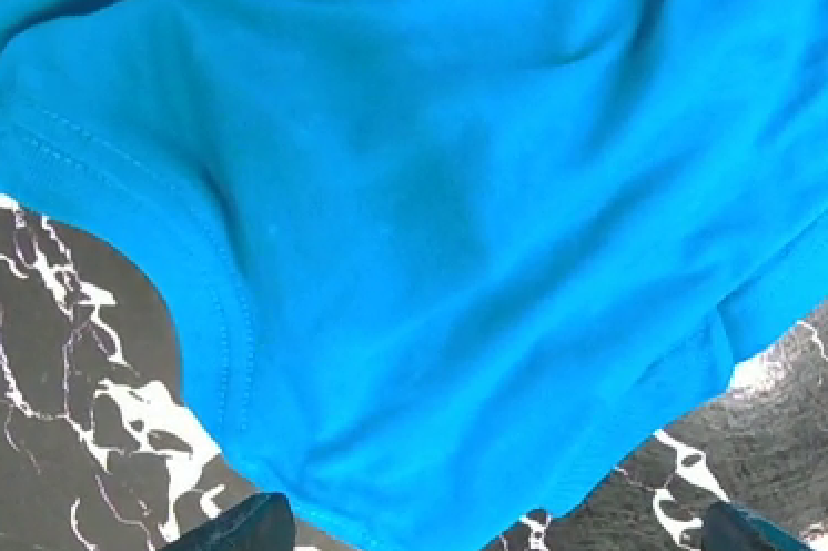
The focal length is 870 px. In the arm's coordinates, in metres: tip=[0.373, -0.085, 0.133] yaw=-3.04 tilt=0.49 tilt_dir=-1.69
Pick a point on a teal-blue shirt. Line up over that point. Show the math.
Teal-blue shirt: at (471, 154)
Spot straight below the gripper: (457, 339)
Gap right in the picture ≈ 0.003 m
Gap up in the picture ≈ 0.050 m
Picture right, in the arm's axes = (cos(yaw), sin(yaw)) = (cos(-3.04), sin(-3.04)) = (-0.995, -0.101)
Picture up, in the arm's axes = (-sin(yaw), cos(yaw)) = (0.101, -0.995)
Move = gap right × picture right + gap up × picture up = 0.003 × (-0.995, -0.101) + 0.050 × (0.101, -0.995) = (0.002, -0.050) m
Goal = tip + move = (0.373, -0.085) + (0.002, -0.050) = (0.375, -0.135) m
Length of the move = √(0.002² + (-0.050)²) = 0.050 m
Lined up already (within 0.02 m)? 0.050 ≥ 0.02, so no
